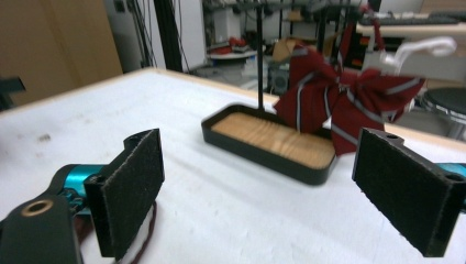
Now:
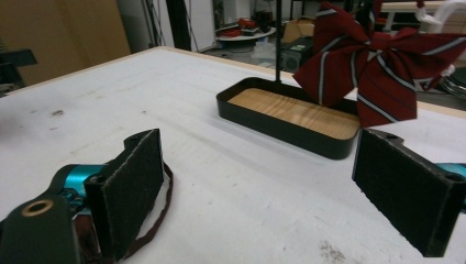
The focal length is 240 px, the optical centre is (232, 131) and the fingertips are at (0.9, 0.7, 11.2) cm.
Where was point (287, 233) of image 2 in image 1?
[264, 262]
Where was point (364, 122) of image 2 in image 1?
[338, 150]
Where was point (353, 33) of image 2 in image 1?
[323, 72]
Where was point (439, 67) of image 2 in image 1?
[401, 102]
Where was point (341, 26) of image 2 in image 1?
[312, 66]
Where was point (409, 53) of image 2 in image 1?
[374, 90]
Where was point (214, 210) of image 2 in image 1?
[196, 239]
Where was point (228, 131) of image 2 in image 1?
[211, 157]
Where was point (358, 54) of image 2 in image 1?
[330, 89]
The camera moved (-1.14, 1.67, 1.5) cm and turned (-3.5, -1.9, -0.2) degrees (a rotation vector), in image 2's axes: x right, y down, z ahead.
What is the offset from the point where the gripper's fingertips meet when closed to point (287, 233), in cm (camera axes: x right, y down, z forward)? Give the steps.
Match in image 1: (264, 262)
Lens distortion: small
Without the rotation = (264, 262) rotated by (3.5, 1.9, 0.2) degrees = (271, 244)
Disparity in x = 271 - 287 = -16 px
Pixels from centre = 271 - 232 = 39 px
Depth = (focal length * move right - pixels from centre * move ahead) / disparity = (240 * (-1.14) - 39 * 1.5) / (-16) = (-273.6 - 58.5) / (-16) = -332.1 / (-16) = 20.8 cm
Right of the camera = (x - centre x) * depth / focal length = (287 - 232) * 20.8 / 240 = 4.8 cm
Down from the camera = (y - centre y) * depth / focal length = (233 - 131) * 20.8 / 240 = 8.8 cm
Offset = (right, down, depth) - fingertips = (4.8, 8.8, 20.8) - (0.9, 0.7, 11.2) = (3.9, 8.1, 9.6) cm
Would the fingertips close on that exact spot? no
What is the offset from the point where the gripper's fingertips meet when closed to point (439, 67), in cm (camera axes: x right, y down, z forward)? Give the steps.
Match in image 1: (401, 102)
Lens distortion: small
Without the rotation = (401, 102) rotated by (3.5, 1.9, 0.2) degrees = (415, 87)
Disparity in x = 415 - 439 = -24 px
Pixels from centre = 415 - 232 = 183 px
Depth = (focal length * move right - pixels from centre * move ahead) / disparity = (240 * (-1.14) - 183 * 1.5) / (-24) = (-273.6 - 274.5) / (-24) = -548.1 / (-24) = 22.8 cm
Right of the camera = (x - centre x) * depth / focal length = (439 - 232) * 22.8 / 240 = 19.7 cm
Down from the camera = (y - centre y) * depth / focal length = (67 - 131) * 22.8 / 240 = -6.1 cm
Offset = (right, down, depth) - fingertips = (19.7, -6.1, 22.8) - (0.9, 0.7, 11.2) = (18.8, -6.8, 11.6) cm
Would the fingertips close on that exact spot? no
